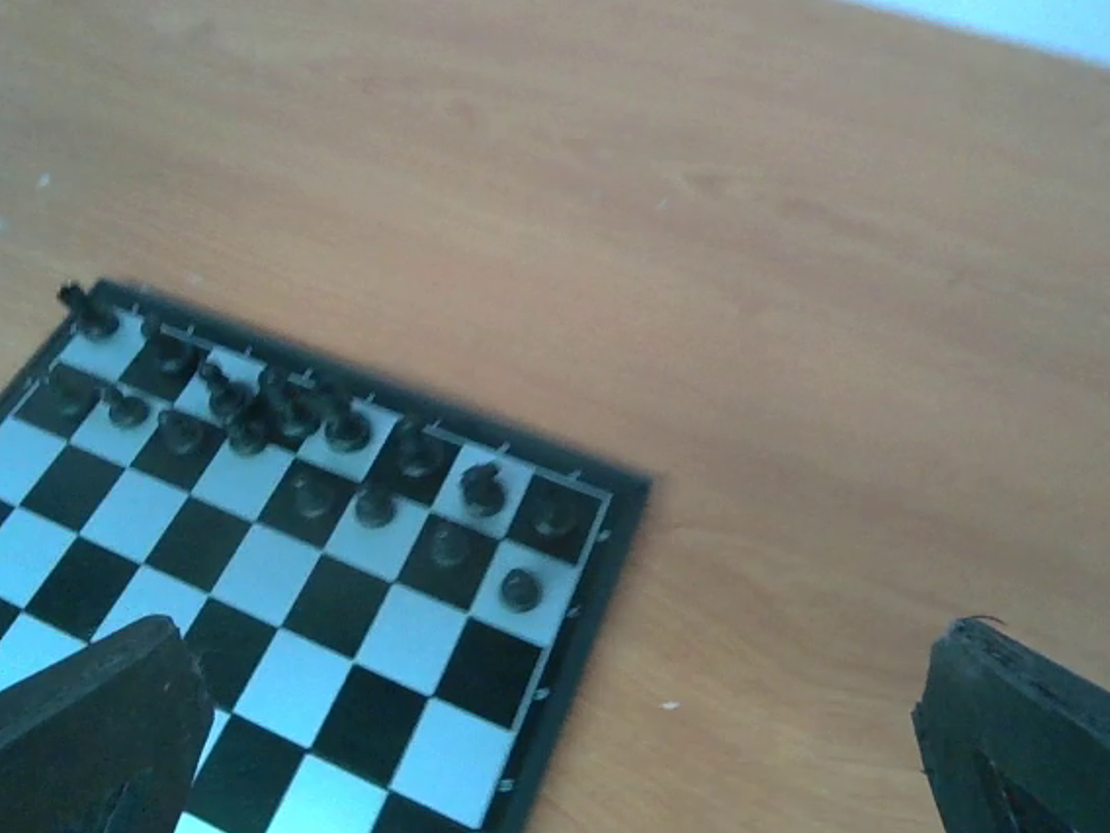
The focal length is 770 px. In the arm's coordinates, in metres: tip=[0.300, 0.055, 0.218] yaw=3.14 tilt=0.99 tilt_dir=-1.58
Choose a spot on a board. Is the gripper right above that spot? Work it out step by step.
Board: at (389, 648)
Spot straight below the gripper: (552, 780)
Gap right in the image ≈ -0.061 m
Gap up in the image ≈ 0.042 m
Image right, in the arm's axes = (cos(yaw), sin(yaw)) = (cos(3.14), sin(3.14)) = (-1.000, 0.002)
Image up, in the arm's axes = (-sin(yaw), cos(yaw)) = (-0.002, -1.000)
Move = gap right * image right + gap up * image up = -0.061 * (-1.000, 0.002) + 0.042 * (-0.002, -1.000) = (0.061, -0.042) m
New position = tip + move = (0.300, 0.055) + (0.061, -0.042) = (0.361, 0.013) m
Distance to move = sqrt(0.061^2 + (-0.042)^2) = 0.074 m
Lined up (within 0.02 m)? 0.074 >= 0.02, so no
